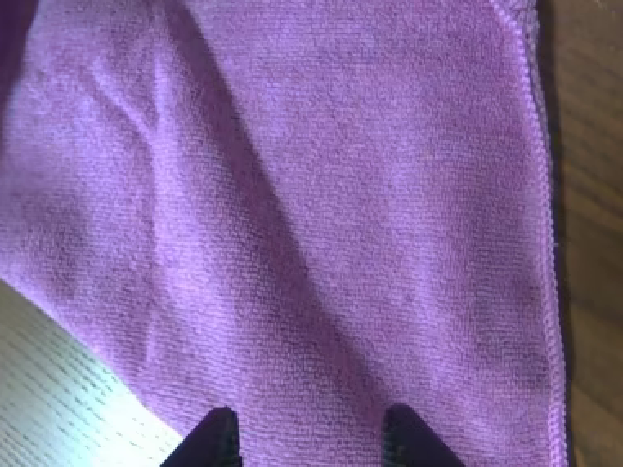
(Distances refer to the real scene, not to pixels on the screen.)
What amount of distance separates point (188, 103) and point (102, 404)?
0.399ft

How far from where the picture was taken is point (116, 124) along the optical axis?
0.20 m

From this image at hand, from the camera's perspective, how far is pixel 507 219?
0.588ft

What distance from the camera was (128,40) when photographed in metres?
0.20

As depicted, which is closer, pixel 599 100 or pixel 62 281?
pixel 599 100

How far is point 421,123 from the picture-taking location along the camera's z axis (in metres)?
0.18

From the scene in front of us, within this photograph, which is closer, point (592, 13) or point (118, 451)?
point (592, 13)

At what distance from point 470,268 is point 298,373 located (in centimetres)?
6.8

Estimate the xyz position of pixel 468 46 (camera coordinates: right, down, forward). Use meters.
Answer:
(0.054, -0.064, 0.184)

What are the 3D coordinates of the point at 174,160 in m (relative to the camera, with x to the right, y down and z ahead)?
(-0.050, -0.027, 0.195)

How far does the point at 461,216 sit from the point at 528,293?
0.110 feet

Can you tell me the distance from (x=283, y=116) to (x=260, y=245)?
4.8 cm

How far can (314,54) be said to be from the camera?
193mm

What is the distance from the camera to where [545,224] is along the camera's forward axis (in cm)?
17.4

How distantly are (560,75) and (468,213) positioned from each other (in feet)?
0.18

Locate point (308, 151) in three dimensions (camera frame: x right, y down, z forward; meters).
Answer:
(-0.001, -0.029, 0.190)

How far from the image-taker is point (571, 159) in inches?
6.98

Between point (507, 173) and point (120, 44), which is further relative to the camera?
point (120, 44)

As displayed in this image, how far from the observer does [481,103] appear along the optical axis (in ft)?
0.60

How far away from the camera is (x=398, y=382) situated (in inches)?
7.14

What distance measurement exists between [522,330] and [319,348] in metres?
0.07
